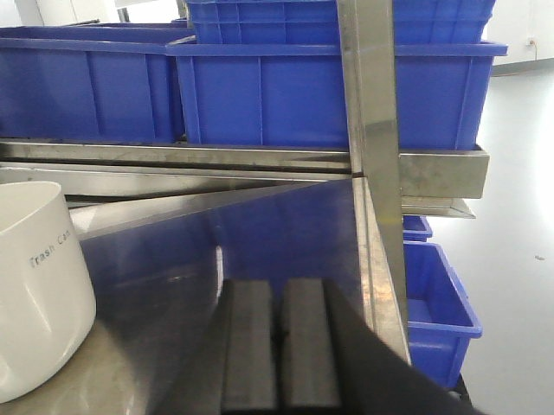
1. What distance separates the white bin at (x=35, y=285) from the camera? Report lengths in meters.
approximately 0.280 meters
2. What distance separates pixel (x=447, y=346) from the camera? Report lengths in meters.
approximately 0.902 meters
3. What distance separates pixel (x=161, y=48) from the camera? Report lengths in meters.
approximately 0.620 meters
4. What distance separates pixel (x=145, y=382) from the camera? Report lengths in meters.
approximately 0.287 meters
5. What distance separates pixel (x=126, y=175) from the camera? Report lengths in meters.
approximately 0.625 meters
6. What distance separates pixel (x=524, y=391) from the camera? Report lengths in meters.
approximately 1.171 meters
